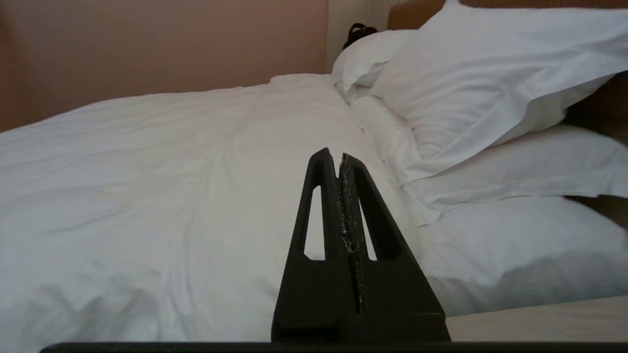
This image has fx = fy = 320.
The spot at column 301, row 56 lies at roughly 256.5 cm from the camera.
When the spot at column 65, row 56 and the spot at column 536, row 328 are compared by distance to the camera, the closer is the spot at column 536, row 328.
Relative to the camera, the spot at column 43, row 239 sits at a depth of 55.9 cm.
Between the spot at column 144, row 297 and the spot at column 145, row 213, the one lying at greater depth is the spot at column 145, row 213.
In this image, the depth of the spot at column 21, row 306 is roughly 47.1 cm.
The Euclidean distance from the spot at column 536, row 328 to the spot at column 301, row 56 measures 247.5 cm.
